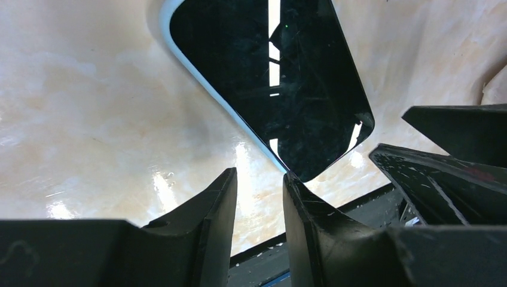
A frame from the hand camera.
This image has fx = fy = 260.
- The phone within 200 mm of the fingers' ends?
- Yes.
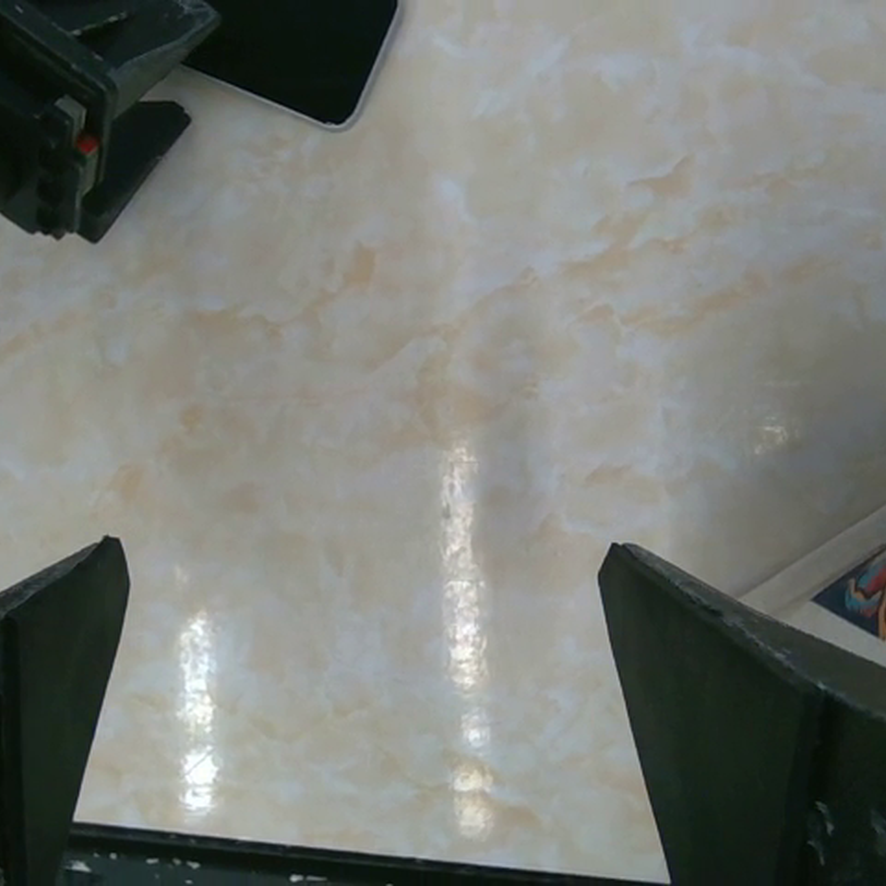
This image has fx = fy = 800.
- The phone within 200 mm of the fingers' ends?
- No.
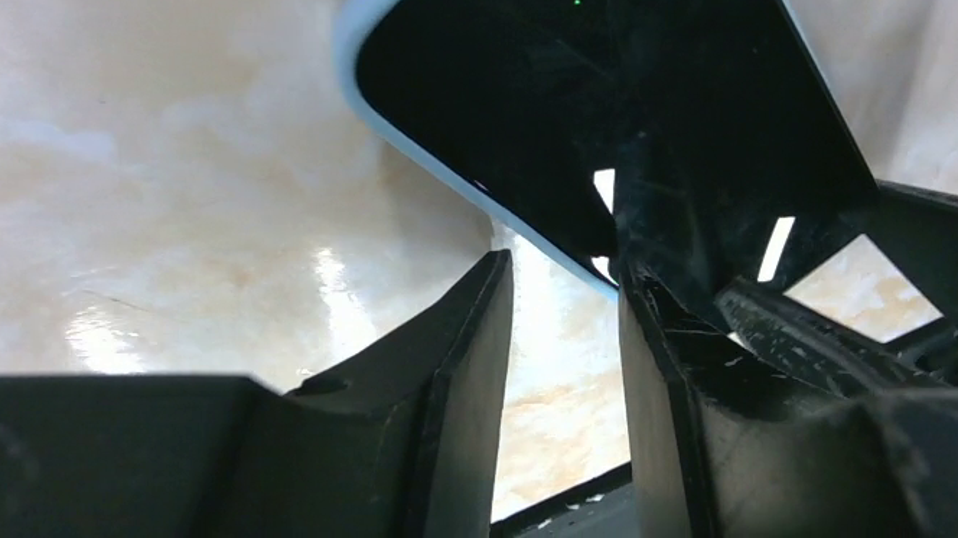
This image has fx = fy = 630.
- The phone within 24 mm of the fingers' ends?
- No.
